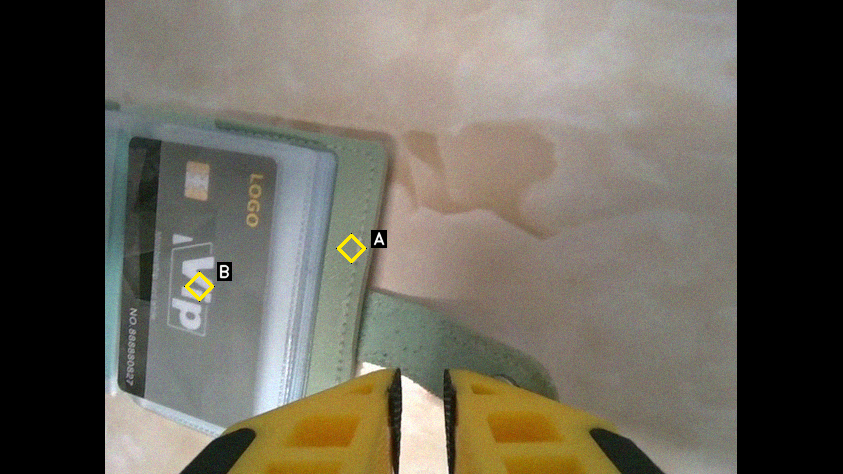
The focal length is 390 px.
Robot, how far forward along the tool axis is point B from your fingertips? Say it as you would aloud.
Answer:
thirty-four millimetres
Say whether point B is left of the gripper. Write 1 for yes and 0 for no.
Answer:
1
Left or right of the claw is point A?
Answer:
left
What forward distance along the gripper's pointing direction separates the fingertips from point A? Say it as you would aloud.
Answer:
twenty-seven millimetres
